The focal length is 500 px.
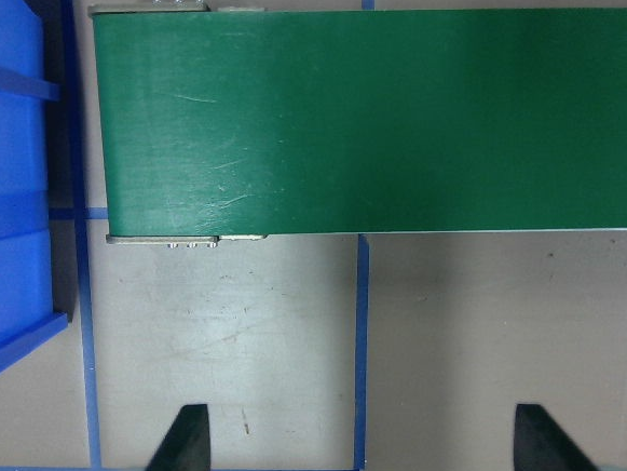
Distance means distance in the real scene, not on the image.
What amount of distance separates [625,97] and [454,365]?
25.2cm

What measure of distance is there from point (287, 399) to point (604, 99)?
34.8cm

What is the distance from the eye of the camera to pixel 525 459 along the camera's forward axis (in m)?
0.136

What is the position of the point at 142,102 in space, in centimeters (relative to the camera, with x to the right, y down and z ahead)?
(-11.7, -9.1, 34.6)

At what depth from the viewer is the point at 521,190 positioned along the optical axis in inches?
13.77

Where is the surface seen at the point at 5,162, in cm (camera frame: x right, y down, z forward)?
(-21.7, -5.2, 35.9)

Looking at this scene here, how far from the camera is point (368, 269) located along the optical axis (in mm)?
431

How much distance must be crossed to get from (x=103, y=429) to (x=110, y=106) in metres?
0.292

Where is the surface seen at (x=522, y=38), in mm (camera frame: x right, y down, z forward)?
(142, -134, 335)

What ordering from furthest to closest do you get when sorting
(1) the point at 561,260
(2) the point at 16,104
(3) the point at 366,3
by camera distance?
(1) the point at 561,260
(3) the point at 366,3
(2) the point at 16,104

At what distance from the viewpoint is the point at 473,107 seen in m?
0.343

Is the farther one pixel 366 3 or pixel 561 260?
pixel 561 260

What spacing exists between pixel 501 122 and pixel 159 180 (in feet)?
0.795

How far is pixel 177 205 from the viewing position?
0.356m

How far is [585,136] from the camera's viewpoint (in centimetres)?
34.4

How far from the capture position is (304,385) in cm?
44.9

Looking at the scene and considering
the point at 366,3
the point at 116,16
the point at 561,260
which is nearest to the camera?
the point at 116,16

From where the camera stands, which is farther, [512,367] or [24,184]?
[512,367]

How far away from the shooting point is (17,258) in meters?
0.379

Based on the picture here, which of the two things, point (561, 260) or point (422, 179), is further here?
point (561, 260)

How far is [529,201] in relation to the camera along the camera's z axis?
13.80 inches

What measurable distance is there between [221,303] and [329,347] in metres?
0.102

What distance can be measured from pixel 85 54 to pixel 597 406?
534 mm
